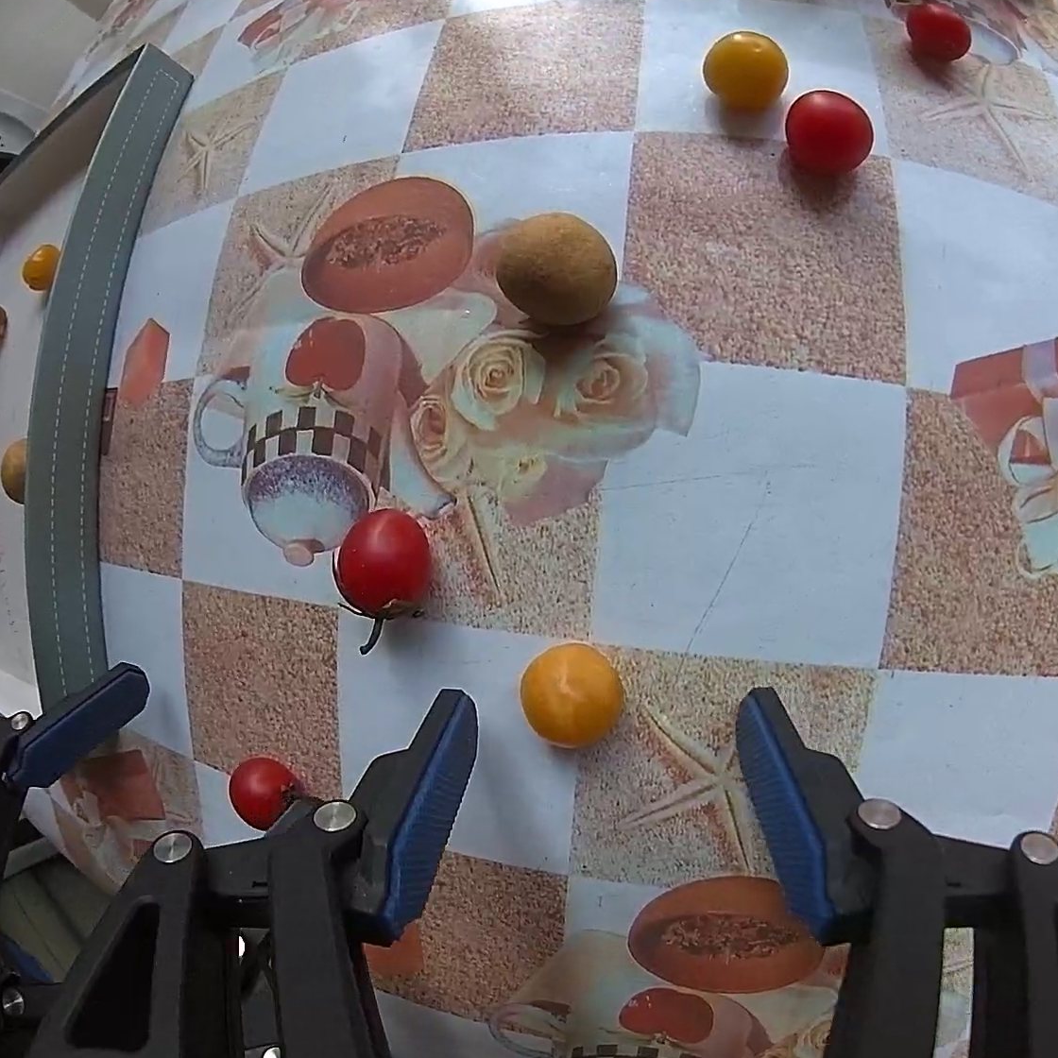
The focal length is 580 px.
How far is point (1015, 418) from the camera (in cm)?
10.9
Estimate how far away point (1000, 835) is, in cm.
11.4
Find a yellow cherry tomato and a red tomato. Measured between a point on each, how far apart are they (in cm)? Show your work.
Yellow cherry tomato: pixel (569, 689), depth ≈ 11.3 cm
Red tomato: pixel (831, 134), depth ≈ 9.7 cm
Difference across the image ≈ 13.3 cm
Depth difference = 11.3 − 9.7 = 1.6 cm
Total distance = √(difference across the image² + depth difference²) = √(13.3² + 1.6²) = 13.4 cm
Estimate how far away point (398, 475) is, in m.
0.13
